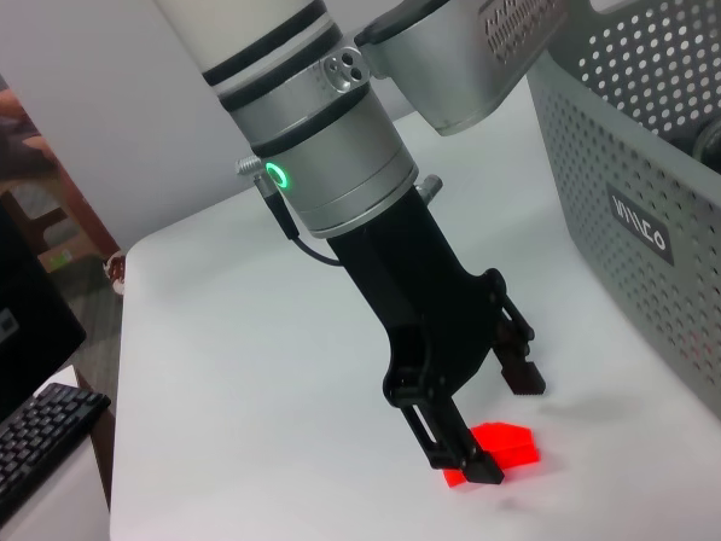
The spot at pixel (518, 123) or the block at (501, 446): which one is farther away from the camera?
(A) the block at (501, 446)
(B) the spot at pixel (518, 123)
B
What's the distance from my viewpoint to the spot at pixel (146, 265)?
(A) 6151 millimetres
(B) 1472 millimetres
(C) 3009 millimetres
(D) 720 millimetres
D
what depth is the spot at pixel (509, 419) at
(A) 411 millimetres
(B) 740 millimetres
A
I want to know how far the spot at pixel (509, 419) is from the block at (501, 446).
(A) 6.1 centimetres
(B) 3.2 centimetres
B
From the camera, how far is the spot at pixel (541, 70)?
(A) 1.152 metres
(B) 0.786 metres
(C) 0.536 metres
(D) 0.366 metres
D
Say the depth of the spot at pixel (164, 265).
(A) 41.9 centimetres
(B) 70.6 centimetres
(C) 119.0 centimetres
B
